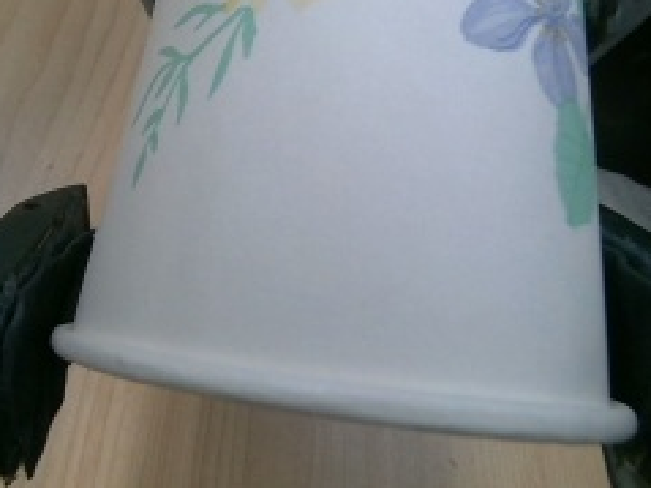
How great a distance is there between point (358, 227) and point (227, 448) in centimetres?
14.8

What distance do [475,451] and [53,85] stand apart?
0.212 meters

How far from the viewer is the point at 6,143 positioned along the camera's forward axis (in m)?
0.206

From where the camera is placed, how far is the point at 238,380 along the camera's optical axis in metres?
0.056

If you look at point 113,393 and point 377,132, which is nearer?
point 377,132

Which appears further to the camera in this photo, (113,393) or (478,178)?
(113,393)

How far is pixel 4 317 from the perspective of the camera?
0.204 ft

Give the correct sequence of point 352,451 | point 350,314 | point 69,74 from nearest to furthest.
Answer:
point 350,314 → point 352,451 → point 69,74

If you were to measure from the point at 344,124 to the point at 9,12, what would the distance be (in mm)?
237

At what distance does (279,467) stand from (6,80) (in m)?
0.178

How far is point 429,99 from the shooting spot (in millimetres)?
62

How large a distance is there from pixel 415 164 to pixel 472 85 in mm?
11

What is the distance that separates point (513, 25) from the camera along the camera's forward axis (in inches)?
2.64

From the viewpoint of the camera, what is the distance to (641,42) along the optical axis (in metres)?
0.404

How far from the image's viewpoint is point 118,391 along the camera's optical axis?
0.597ft

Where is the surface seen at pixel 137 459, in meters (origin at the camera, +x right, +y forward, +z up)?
(-0.057, 0.175, -0.065)

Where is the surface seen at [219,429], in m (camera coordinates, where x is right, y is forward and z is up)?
(-0.034, 0.189, -0.059)

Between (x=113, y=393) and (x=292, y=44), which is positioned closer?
(x=292, y=44)

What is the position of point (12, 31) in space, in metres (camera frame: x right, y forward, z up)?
(-0.131, 0.229, 0.090)

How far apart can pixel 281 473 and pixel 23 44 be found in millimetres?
195

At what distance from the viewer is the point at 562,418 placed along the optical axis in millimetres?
60

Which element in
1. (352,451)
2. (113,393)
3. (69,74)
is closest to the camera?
(113,393)

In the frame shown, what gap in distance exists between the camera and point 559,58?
0.071m
